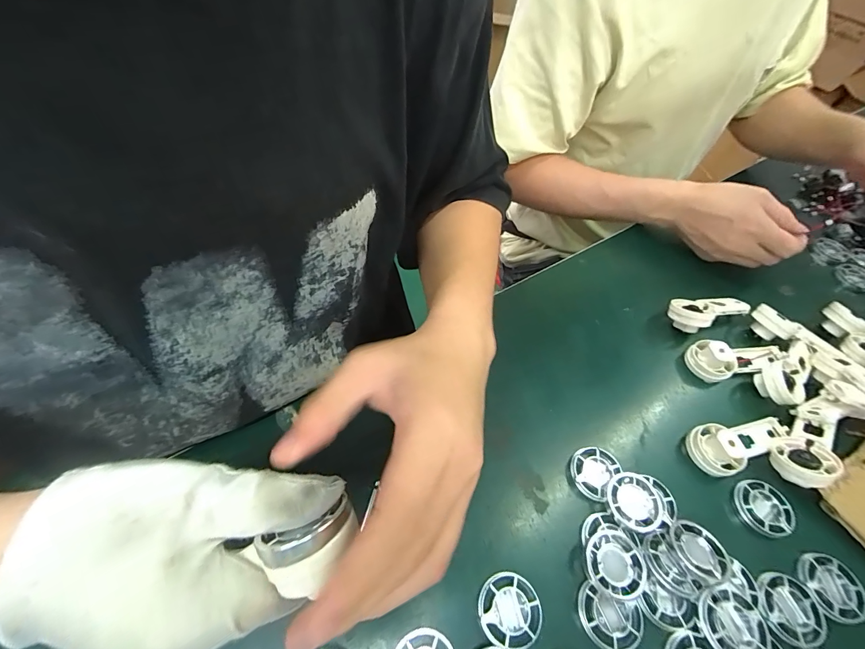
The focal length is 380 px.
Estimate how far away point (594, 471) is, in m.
0.286
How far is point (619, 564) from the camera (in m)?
0.244
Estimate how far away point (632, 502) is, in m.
0.269
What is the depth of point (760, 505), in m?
0.281
